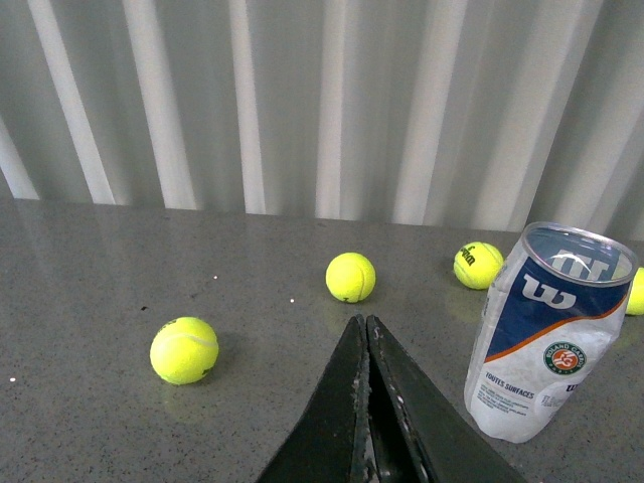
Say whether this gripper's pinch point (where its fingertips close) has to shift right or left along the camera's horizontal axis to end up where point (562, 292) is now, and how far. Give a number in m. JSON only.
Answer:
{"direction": "right", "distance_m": 0.164}

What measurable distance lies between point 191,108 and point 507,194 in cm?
56.6

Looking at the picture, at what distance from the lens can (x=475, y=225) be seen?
0.76 meters

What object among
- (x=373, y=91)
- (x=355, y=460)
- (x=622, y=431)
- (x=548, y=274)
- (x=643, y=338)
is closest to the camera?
(x=355, y=460)

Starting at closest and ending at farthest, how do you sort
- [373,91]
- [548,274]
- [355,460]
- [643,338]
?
[355,460], [548,274], [643,338], [373,91]

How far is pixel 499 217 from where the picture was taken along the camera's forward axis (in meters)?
0.73

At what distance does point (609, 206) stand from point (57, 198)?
1051 mm

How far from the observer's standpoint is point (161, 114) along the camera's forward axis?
678 mm

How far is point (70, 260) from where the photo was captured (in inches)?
24.07

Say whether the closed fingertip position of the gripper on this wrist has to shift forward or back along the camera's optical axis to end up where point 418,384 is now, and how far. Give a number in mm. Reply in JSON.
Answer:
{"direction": "back", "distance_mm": 28}

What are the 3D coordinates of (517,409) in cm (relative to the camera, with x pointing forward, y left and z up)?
(35.3, -17.4, -14.3)

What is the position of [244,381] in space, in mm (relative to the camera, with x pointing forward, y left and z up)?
(428, 83, -143)

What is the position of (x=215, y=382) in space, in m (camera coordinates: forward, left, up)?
(0.424, 0.112, -0.143)

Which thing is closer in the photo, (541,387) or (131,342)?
(541,387)

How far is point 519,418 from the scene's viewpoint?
1.171 ft

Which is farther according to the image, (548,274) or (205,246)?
(205,246)

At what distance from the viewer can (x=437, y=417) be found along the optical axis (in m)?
0.07

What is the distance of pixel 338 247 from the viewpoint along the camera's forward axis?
684mm

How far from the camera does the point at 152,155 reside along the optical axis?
2.442 ft

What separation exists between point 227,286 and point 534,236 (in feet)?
1.31

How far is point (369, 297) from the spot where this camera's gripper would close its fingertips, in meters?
0.47

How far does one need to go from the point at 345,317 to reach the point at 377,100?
1.182 ft

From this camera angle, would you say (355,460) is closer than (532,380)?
Yes

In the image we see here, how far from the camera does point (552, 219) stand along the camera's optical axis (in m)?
0.74

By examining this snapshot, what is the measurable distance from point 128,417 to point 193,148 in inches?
18.85

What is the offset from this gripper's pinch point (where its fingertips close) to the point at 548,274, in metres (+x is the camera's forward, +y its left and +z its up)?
(0.184, -0.154, 0.002)

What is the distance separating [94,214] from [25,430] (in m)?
0.46
